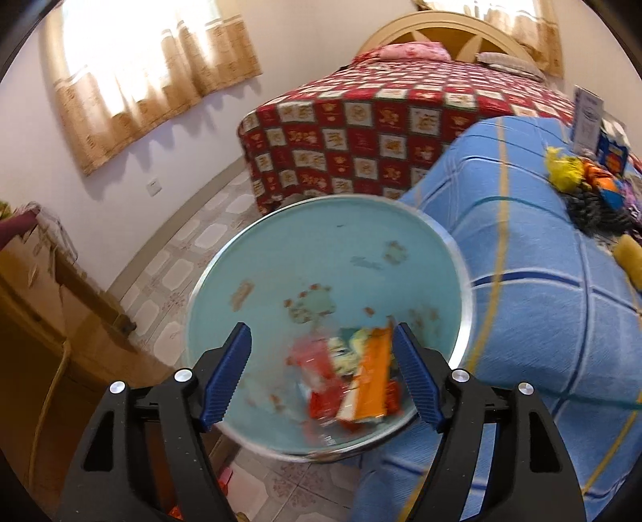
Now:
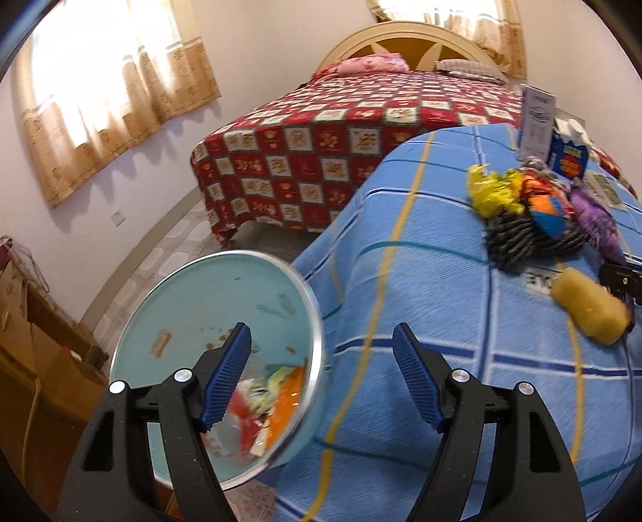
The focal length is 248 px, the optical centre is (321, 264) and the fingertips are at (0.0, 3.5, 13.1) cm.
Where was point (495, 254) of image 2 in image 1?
[575, 218]
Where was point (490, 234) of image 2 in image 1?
[569, 202]
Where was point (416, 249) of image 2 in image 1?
[522, 204]
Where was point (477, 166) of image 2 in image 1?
[553, 148]
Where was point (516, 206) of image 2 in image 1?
[586, 184]
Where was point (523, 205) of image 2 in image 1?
[589, 184]
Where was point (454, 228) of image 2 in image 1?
[542, 194]
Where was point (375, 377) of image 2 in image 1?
[511, 306]
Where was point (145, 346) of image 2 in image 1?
[223, 297]
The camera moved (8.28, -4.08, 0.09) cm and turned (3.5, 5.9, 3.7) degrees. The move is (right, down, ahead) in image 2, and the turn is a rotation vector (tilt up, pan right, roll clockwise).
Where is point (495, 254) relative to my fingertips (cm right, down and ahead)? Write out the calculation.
In image 1: (575, 218)
Lens distortion: too large to triangulate
Depth ≈ 15.5 cm
Right of the camera ≈ 13.3 cm
Down from the camera ≈ -0.7 cm
From the fingertips = (right, down, depth) - fingertips = (13.3, -0.7, 15.5) - (0.0, 3.5, 13.1) = (13.3, -4.2, 2.4) cm
If I closed now, would that point be between the fingertips? no
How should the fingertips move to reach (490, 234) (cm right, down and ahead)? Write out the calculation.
In image 1: (569, 202)
Lens distortion: too large to triangulate
Depth ≈ 15.8 cm
Right of the camera ≈ 13.1 cm
Down from the camera ≈ -2.3 cm
From the fingertips = (right, down, depth) - fingertips = (13.1, -2.3, 15.8) - (0.0, 3.5, 13.1) = (13.1, -5.8, 2.7) cm
If I closed now, would that point be between the fingertips? no
